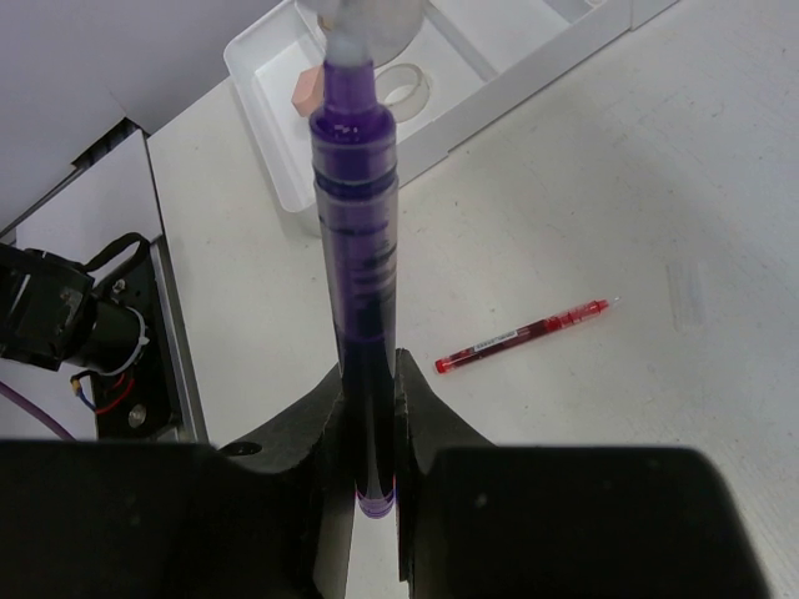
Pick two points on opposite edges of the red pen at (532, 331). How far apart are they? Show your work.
Real span: about 12.4 cm
Edges: (435, 367), (618, 300)
Span in the image = sqrt((618 - 435)^2 + (367 - 300)^2) = 195 px
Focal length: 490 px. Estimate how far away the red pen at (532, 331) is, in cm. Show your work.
Distance = focal length * real span / span in the image = 490 * 12.4 / 195 = 31.2 cm
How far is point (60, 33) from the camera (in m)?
0.516
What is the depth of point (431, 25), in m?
0.458
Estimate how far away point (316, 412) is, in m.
0.095
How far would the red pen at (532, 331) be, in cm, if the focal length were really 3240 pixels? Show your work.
Distance = focal length * real span / span in the image = 3240 * 12.4 / 195 = 206.0 cm
